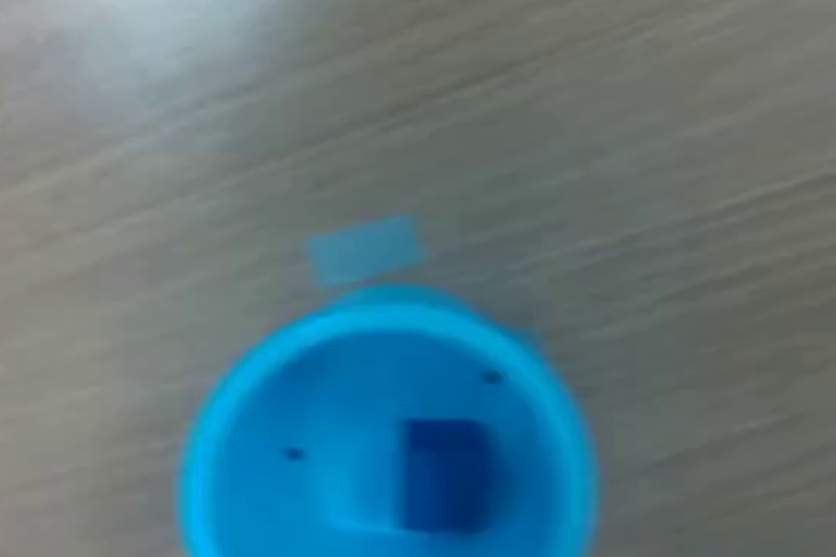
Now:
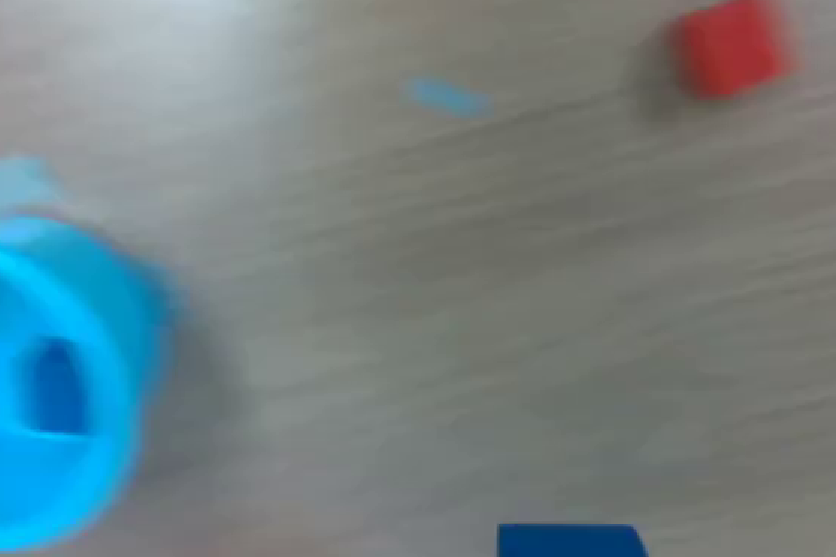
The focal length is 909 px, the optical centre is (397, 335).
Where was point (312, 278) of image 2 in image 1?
[698, 334]
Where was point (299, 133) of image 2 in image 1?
[692, 169]
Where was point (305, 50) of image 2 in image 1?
[705, 74]
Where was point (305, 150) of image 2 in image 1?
[698, 188]
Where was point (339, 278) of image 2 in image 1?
[730, 333]
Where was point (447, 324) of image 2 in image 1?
out of view
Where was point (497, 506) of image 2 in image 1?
out of view
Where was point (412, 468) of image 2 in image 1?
[806, 548]
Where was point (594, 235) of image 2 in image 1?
out of view
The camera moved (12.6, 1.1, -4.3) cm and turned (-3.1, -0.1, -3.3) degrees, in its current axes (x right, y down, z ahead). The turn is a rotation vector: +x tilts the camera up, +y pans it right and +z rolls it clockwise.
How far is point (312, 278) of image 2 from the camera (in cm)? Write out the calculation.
In image 1: (698, 334)
Lens distortion: small
With the camera's turn undone = (698, 334) rotated by (3.1, 0.1, 3.3) degrees = (701, 302)
Shift in x = 701 - 312 = 389 px
Pixels from centre = 701 - 397 = 304 px
Depth = (focal length · move right - pixels from centre · move ahead) / shift = (909 · 12.6 - 304 · (-4.3)) / 389 = (11453.4 - (-1307.2)) / 389 = 12760.6 / 389 = 32.8 cm
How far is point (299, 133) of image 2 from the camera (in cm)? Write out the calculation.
In image 1: (692, 169)
Lens distortion: small
With the camera's turn undone = (692, 169) rotated by (3.1, 0.1, 3.3) degrees = (708, 135)
Shift in x = 708 - 299 = 409 px
Pixels from centre = 708 - 397 = 311 px
Depth = (focal length · move right - pixels from centre · move ahead) / shift = (909 · 12.6 - 311 · (-4.3)) / 409 = (11453.4 - (-1337.3)) / 409 = 12790.7 / 409 = 31.3 cm
